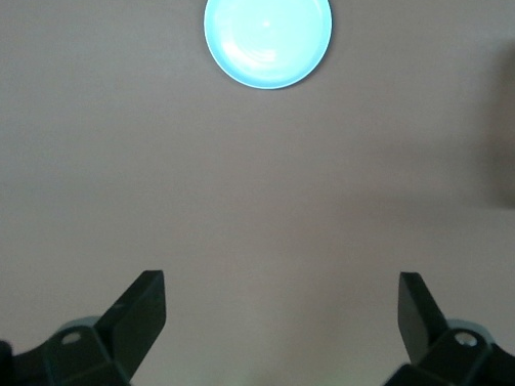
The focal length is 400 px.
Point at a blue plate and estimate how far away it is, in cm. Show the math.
Pixel: (267, 9)
Endpoints: (204, 23), (331, 23)
Size in pixels = 331 − 204 = 127 px
Physical size ≈ 18.5 cm
Distance = focal length × physical size / size in pixels = 400 × 18.5 / 127 = 58.3 cm
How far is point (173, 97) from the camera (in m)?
0.61
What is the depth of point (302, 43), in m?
0.59
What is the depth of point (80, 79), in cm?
61.0
